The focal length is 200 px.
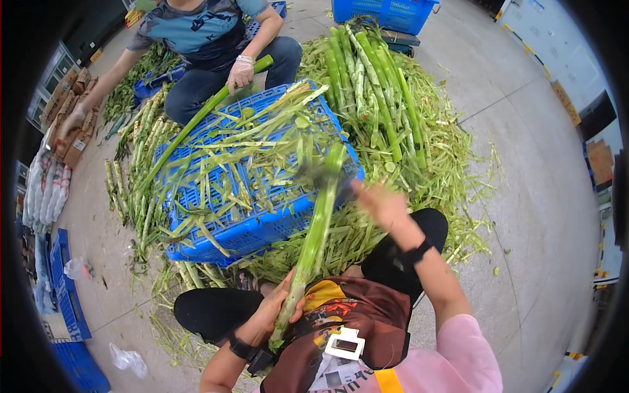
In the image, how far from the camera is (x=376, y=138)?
684 mm

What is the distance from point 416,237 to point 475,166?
906 mm

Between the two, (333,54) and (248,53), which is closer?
(248,53)

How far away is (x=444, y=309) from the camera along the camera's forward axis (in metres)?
0.30

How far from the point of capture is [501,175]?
2.977 ft

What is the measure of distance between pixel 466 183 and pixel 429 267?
79.5cm

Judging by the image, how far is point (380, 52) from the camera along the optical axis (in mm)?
635

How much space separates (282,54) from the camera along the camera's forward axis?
0.54m

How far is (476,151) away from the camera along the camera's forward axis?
934 mm

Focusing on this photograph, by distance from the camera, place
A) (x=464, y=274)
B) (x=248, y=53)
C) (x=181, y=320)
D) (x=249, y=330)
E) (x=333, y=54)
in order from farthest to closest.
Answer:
(x=464, y=274) > (x=333, y=54) > (x=248, y=53) > (x=181, y=320) > (x=249, y=330)

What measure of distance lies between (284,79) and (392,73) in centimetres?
42.8

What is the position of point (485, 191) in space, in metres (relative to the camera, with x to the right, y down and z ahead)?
(0.943, -0.053, 0.880)

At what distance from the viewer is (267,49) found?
20.50 inches

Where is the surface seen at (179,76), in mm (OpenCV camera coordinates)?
(-933, -812, 871)

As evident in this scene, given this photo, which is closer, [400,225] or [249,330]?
[249,330]

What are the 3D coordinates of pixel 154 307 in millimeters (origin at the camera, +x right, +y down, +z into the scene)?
(-922, 585, 693)

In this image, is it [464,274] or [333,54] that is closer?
[333,54]

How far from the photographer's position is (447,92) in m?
1.04

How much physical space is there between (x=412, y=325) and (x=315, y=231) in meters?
0.74

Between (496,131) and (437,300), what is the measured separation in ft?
4.71

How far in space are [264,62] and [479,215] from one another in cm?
120.2

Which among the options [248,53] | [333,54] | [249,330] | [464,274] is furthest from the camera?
[464,274]

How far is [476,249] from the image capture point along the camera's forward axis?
2.606 ft
